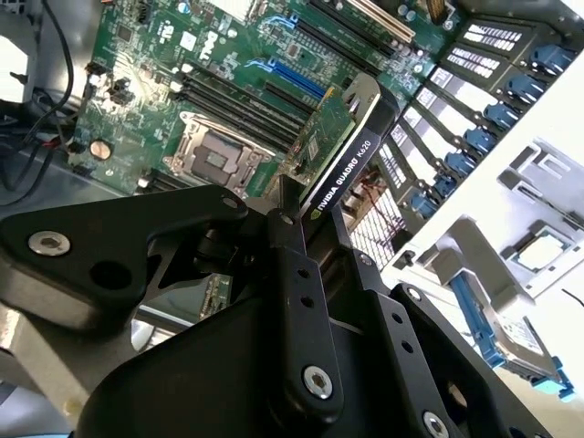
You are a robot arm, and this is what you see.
Is the spot at (370,303) further back in the scene than the spot at (49,148)? Answer yes or no.
Answer:
no
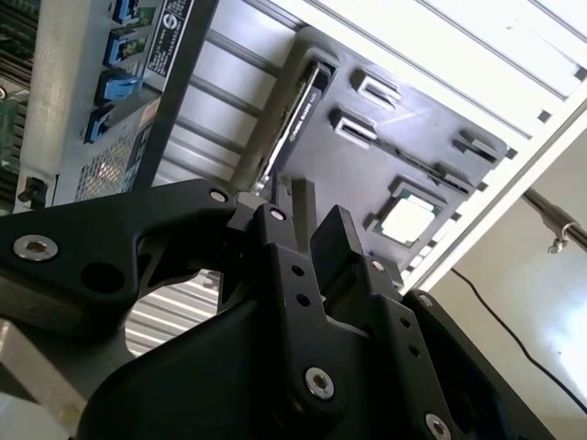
Is the spot at (313,387) further back in the scene than the spot at (492,328)? Answer yes or no.
Answer:
no
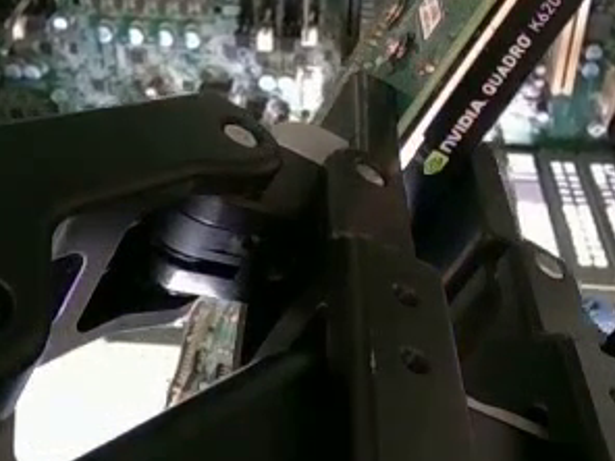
Is the spot at (435,221) further back in the scene than the spot at (372,173)? Answer yes or no.
Answer:
yes
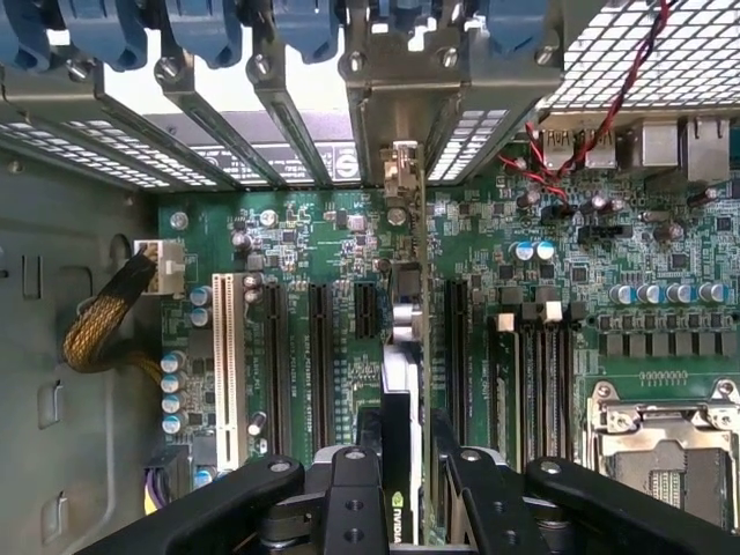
Is the spot at (156,146) further back in the scene than the spot at (702,117)? Answer yes or no.
Answer:
no
